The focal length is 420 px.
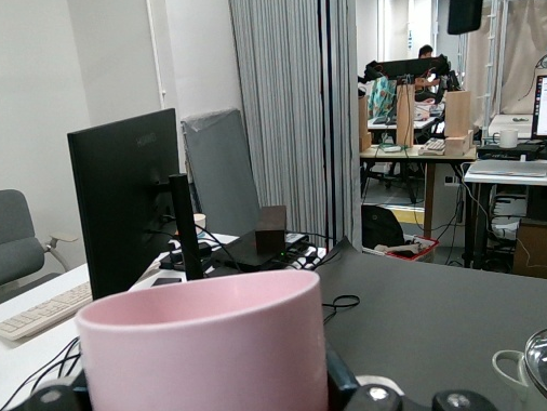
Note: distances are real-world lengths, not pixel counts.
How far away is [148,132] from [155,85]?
1.393 meters

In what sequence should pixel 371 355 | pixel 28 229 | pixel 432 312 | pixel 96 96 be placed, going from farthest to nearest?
pixel 96 96
pixel 28 229
pixel 432 312
pixel 371 355

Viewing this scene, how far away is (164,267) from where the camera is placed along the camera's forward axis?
1.220m

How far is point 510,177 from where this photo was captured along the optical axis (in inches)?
77.20

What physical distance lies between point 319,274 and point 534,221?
2.008 m

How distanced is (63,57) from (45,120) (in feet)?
1.258

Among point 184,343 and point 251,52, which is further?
point 251,52

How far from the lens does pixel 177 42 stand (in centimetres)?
212.5

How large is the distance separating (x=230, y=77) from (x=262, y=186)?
2.311ft

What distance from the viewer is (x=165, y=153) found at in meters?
1.018

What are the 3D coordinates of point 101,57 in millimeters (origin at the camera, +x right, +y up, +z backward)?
(-979, 838, -2315)

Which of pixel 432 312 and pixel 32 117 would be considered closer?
pixel 432 312

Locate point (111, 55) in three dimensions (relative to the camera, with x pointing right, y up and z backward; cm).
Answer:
(-89.8, 83.2, -226.9)

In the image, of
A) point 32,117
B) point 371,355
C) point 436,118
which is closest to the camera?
point 371,355

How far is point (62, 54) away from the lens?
2.307m

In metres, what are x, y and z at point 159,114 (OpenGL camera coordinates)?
(-0.273, 0.219, -0.987)

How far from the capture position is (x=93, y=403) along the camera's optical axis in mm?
106

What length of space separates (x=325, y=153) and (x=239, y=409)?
1.124 meters

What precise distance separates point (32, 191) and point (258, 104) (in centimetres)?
138.0

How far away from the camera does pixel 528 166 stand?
213.4 cm

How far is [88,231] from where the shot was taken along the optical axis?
26.64 inches

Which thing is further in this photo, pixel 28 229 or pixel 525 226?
pixel 525 226

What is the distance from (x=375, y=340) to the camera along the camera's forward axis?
2.746 ft
